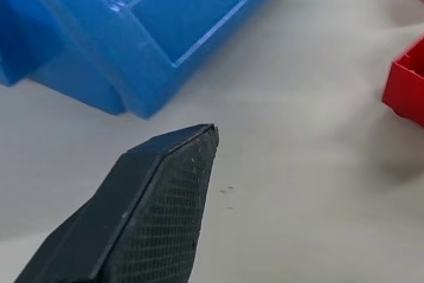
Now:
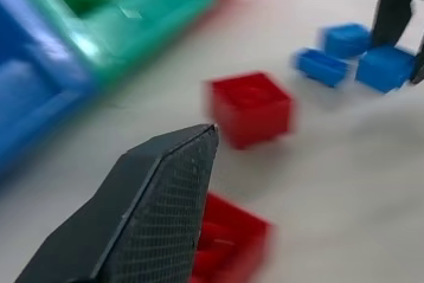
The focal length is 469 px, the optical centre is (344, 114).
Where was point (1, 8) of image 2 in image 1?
out of view
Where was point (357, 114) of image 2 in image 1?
out of view
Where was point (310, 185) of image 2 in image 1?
out of view
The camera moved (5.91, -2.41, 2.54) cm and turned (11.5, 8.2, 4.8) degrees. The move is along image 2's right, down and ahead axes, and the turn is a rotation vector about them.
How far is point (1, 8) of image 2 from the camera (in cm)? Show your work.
Match in image 1: out of view, so can't triangulate
Depth ≈ 16.8 cm
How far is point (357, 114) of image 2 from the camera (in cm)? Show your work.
Match in image 1: out of view, so can't triangulate
Depth ≈ 26.4 cm
